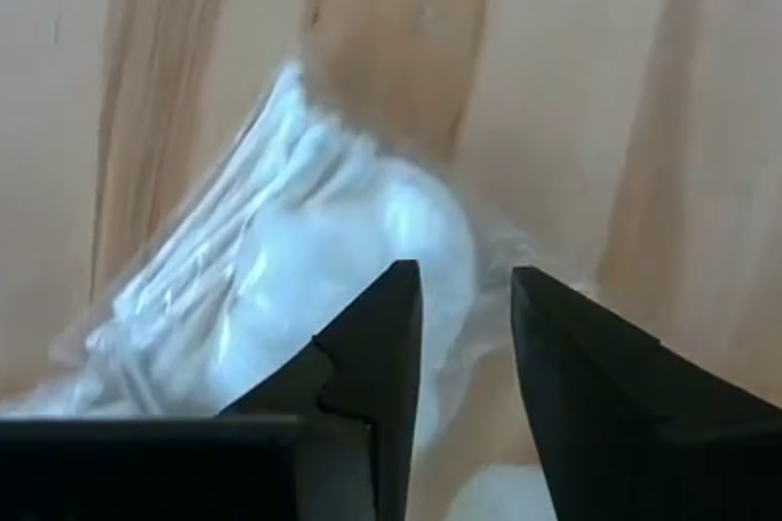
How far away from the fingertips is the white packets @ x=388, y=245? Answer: About 1.5 inches.
